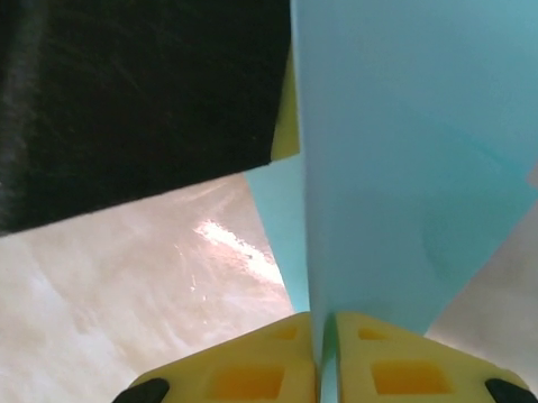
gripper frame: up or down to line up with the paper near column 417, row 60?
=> In the gripper's own frame, the vertical direction toward the paper near column 417, row 60 is up.
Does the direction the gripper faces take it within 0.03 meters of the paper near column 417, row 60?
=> No.
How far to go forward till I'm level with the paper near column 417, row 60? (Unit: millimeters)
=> The gripper's remaining advance to be level with the paper near column 417, row 60 is 35 millimeters.
